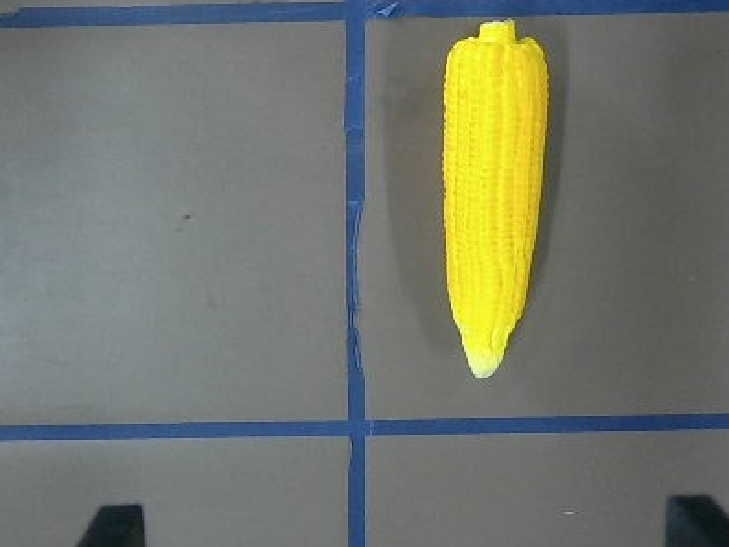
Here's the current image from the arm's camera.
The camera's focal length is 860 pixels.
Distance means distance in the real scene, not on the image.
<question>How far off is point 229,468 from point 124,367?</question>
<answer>Just about 8.7 centimeters.</answer>
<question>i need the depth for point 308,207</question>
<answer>It's 46.3 centimeters away.</answer>
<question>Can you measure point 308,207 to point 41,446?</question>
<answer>approx 21.3 centimeters</answer>
